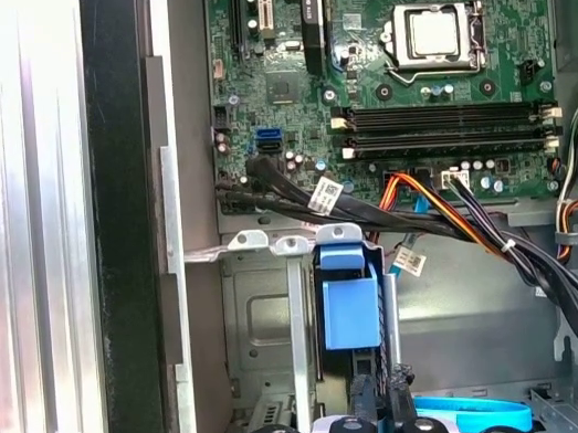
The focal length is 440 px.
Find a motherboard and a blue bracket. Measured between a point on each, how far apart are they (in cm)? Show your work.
Motherboard: pixel (364, 67), depth ≈ 30.8 cm
Blue bracket: pixel (350, 299), depth ≈ 16.7 cm
Offset in the image plane ≈ 13.9 cm
Depth offset = 30.8 - 16.7 = 14.1 cm
Distance = sqrt(offset in the image plane^2 + depth offset^2) = sqrt(13.9^2 + 14.1^2) = 19.8 cm
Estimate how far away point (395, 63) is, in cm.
30.8
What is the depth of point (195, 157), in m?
0.25
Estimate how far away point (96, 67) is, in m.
0.14
